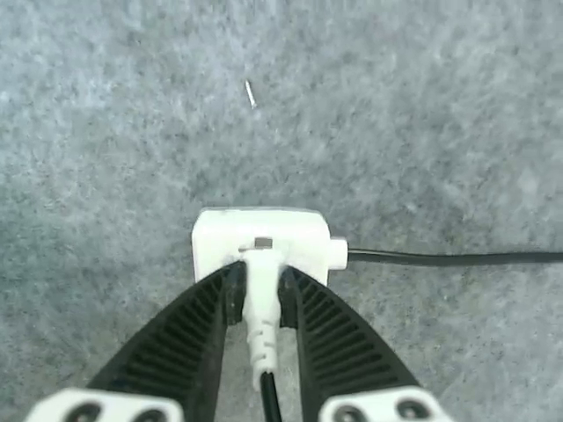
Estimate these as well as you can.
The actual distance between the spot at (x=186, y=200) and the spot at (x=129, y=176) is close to 2.2 centimeters.
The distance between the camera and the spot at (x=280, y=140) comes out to 14.6 centimeters.
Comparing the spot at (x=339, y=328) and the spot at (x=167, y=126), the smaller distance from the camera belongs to the spot at (x=339, y=328).
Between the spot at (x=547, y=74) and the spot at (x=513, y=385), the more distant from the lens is the spot at (x=513, y=385).
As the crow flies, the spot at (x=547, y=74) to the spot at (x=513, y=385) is 14.2 centimeters.
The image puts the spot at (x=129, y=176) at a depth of 14.8 centimeters.
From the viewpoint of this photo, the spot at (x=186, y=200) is 15.0 centimeters away.
